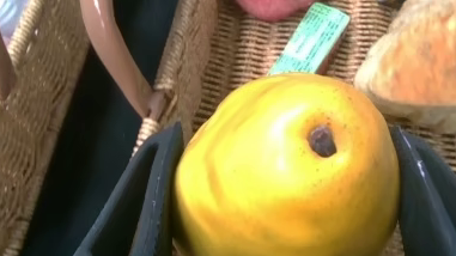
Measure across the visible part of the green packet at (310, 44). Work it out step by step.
True size ~ 3.1 cm
Edge pixels: (292, 33), (330, 57)
Apparent size = sqrt((330 - 292)**2 + (57 - 33)**2) = 45 px
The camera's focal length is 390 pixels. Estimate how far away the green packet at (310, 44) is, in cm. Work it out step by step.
Depth = focal length * true size / apparent size = 390 * 3.1 / 45 = 26.9 cm
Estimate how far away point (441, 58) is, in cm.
21.3
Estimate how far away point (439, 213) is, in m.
0.10
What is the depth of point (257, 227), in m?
0.10
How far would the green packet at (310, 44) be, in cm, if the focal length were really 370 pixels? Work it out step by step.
Depth = focal length * true size / apparent size = 370 * 3.1 / 45 = 25.5 cm
